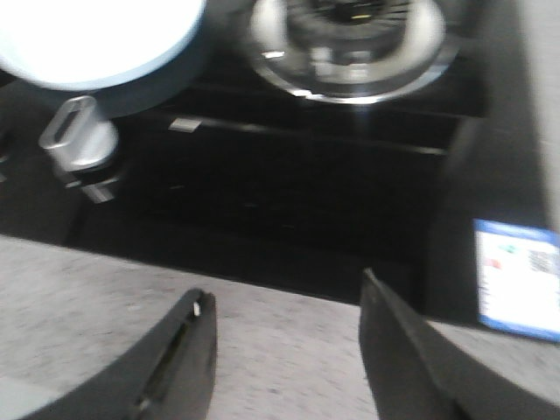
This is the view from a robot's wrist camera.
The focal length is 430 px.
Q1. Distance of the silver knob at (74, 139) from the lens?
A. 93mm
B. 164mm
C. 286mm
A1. C. 286mm

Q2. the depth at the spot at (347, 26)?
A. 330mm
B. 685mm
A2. A. 330mm

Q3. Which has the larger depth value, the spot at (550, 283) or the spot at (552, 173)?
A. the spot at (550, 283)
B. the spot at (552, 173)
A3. B. the spot at (552, 173)

